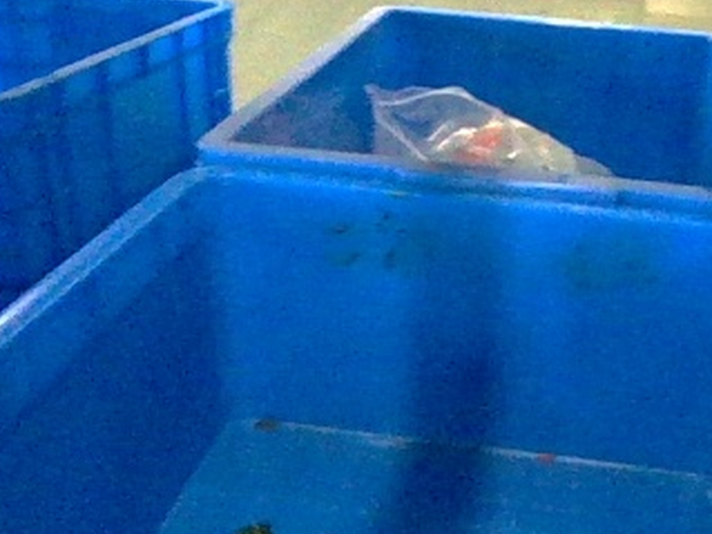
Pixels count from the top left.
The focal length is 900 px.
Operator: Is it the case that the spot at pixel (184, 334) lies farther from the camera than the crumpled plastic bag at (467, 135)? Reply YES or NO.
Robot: NO
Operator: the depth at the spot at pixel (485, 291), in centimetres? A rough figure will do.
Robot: Maybe 48 centimetres.
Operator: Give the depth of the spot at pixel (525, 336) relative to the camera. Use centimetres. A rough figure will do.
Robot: Estimated at 49 centimetres.
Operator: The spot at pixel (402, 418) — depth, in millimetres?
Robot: Its depth is about 525 millimetres.
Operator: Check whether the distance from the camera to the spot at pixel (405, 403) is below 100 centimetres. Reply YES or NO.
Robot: YES
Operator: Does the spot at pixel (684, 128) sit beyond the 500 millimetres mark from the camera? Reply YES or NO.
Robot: YES
